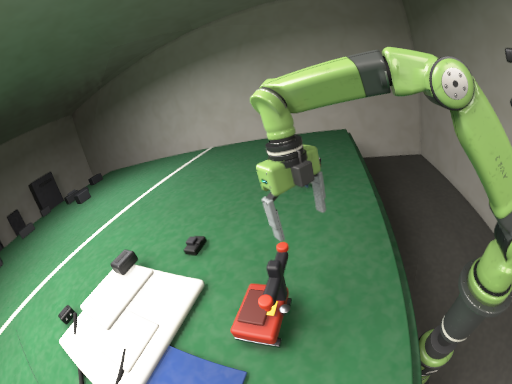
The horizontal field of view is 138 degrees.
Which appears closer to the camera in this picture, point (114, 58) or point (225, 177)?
point (225, 177)

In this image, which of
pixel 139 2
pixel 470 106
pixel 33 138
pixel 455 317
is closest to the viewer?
pixel 470 106

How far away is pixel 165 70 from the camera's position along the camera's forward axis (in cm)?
366.7

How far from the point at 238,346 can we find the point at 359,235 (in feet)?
2.14

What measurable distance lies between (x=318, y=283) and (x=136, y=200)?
1888 mm

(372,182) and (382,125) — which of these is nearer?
(372,182)

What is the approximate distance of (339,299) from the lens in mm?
594

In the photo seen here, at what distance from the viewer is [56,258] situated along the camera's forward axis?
3.865ft

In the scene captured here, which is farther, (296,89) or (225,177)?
(225,177)

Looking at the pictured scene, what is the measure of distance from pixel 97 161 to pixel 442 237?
8.39m

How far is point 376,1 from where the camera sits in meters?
2.03

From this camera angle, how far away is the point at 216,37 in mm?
3108

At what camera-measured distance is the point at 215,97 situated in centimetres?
370.3

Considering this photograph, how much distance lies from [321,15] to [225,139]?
9.573ft

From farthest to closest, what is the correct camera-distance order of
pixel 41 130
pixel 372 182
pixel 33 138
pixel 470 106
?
pixel 41 130, pixel 33 138, pixel 372 182, pixel 470 106

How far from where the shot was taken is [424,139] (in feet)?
9.08

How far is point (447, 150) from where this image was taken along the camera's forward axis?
2.04 metres

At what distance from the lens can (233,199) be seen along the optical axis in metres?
1.44

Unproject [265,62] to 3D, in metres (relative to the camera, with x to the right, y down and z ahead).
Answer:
(0.161, -2.193, 3.147)

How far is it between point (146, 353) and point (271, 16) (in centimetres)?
413.9

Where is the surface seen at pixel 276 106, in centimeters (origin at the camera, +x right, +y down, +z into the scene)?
(3.0, -12.5, 29.3)

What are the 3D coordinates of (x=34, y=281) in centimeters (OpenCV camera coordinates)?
(-175.4, 70.9, 91.1)

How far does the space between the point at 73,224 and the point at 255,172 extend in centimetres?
215.0
